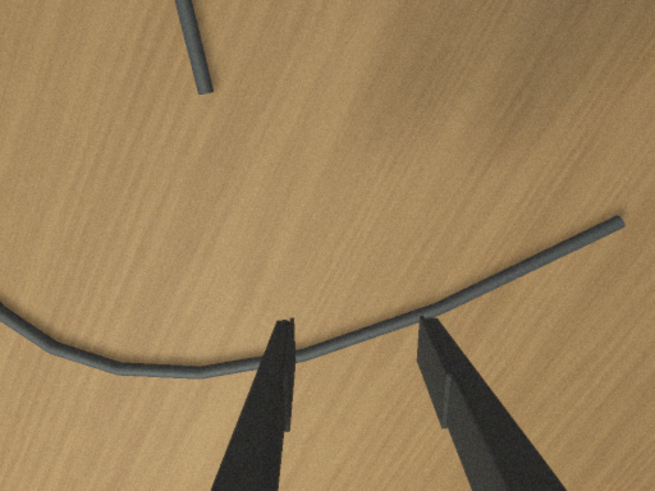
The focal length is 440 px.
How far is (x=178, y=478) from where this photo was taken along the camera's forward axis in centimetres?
23.7

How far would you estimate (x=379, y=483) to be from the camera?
0.239 m

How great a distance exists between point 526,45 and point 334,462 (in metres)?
0.217

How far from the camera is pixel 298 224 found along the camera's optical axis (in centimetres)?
19.3

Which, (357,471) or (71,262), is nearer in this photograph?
(71,262)

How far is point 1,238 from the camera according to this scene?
0.635ft

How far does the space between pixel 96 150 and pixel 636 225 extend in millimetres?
235

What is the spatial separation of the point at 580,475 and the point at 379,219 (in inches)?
7.25

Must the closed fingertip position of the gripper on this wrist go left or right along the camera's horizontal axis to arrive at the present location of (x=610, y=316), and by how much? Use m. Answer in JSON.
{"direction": "right", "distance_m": 0.126}

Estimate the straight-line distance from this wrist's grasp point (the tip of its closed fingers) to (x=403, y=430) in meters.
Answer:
0.127

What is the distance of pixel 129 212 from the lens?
19.0 centimetres

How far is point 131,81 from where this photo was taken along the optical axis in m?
0.174

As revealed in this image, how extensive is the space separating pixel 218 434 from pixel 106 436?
58 millimetres

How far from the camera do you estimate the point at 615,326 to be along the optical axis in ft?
0.691

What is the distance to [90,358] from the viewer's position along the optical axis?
8.15 inches

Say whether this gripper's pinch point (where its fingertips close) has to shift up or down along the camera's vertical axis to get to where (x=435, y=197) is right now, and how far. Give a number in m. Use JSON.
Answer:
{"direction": "up", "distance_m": 0.048}

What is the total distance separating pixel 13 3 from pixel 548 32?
203 millimetres

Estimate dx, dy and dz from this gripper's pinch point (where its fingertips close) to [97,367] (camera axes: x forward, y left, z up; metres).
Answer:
(0.082, 0.117, -0.031)

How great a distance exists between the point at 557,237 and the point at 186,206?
164 mm

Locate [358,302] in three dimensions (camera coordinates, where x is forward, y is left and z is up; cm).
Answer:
(20.5, -1.5, -2.7)

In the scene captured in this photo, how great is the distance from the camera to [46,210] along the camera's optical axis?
190 millimetres

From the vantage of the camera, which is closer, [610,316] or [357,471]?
[610,316]

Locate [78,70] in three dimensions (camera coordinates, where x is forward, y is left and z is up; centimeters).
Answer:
(17.2, 9.8, 6.9)

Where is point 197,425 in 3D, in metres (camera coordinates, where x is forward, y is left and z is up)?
(0.226, 0.067, -0.092)
